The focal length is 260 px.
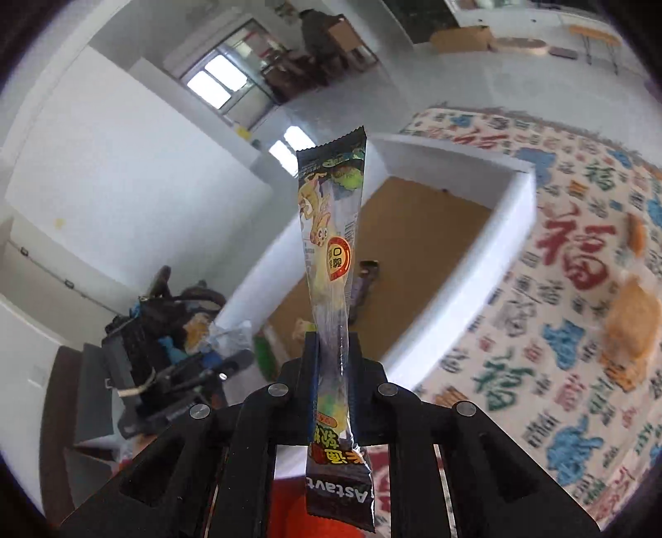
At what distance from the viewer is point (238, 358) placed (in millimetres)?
236

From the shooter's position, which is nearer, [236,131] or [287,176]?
[287,176]

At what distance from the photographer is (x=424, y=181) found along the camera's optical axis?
1.326 ft

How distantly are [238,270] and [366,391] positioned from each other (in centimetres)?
188.8

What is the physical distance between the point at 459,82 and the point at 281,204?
1761mm

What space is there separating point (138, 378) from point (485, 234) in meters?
0.352

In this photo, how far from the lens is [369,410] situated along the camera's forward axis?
6.9 cm

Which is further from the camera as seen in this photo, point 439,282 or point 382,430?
point 439,282

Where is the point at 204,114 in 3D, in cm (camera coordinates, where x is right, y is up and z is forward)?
(-144.6, 187.8, 232.8)

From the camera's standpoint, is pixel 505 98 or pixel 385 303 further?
pixel 505 98

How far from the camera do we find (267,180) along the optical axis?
2361 millimetres

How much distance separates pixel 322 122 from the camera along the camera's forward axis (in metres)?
2.347

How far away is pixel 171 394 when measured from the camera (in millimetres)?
173

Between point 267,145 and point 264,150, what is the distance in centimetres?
11.5

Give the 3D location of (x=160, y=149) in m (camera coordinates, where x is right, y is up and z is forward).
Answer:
(-1.172, 0.879, 1.358)

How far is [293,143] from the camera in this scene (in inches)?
96.75

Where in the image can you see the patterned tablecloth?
(579, 265)

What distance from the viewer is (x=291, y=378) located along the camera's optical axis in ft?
0.273
